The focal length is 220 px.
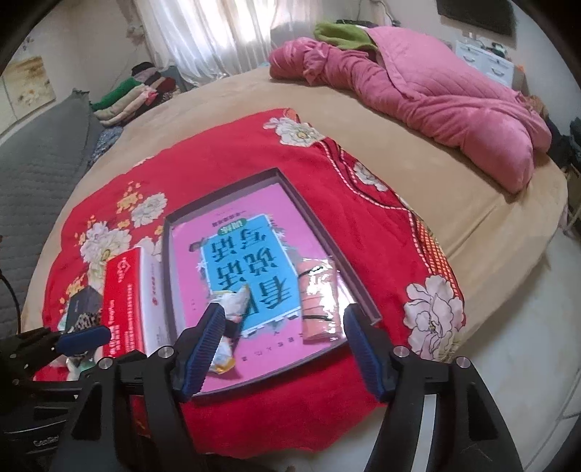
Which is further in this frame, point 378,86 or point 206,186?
point 378,86

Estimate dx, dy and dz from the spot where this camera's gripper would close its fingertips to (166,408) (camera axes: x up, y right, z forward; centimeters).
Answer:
(-1.3, -3.8, -8.1)

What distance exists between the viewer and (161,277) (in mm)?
279

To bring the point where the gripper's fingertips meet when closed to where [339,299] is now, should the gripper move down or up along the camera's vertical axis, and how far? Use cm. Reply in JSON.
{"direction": "down", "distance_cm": 2.3}

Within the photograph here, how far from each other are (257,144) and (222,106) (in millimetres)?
540

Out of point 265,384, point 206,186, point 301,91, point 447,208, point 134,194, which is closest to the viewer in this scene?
point 265,384

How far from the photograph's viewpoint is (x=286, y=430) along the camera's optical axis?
0.607ft

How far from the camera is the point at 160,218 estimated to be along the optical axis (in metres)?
0.411

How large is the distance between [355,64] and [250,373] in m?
0.878

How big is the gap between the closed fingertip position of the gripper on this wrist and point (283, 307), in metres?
0.134

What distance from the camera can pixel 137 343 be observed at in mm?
175

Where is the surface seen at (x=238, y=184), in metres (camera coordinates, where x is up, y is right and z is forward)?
(0.112, -0.083, 0.377)

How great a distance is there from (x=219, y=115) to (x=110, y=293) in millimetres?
750

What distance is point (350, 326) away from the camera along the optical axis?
0.107 m

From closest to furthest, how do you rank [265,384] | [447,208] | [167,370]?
[167,370]
[265,384]
[447,208]

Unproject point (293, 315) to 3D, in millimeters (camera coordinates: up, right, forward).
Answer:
(-77, 8, 251)

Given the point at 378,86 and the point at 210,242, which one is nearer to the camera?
the point at 210,242

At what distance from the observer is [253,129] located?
0.541 m

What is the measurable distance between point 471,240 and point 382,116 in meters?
0.460

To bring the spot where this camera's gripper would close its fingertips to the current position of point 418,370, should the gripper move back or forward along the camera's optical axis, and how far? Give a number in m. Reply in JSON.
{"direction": "back", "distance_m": 0.066}

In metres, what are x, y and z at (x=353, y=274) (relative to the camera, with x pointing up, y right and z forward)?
(-0.029, 0.073, 0.237)

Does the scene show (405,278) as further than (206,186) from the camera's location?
No

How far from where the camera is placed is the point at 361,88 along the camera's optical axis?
0.557m

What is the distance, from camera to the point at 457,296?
0.217 meters

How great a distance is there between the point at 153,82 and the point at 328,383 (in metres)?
2.569

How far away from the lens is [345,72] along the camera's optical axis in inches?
23.47

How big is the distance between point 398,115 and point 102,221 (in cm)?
86.7
